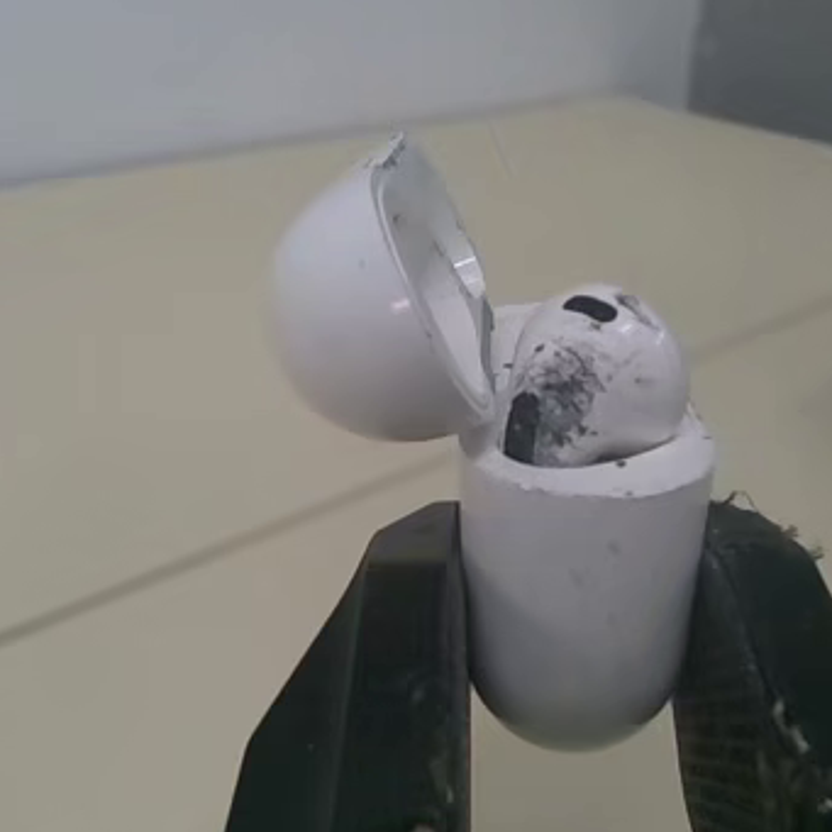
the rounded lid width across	0.7 inches
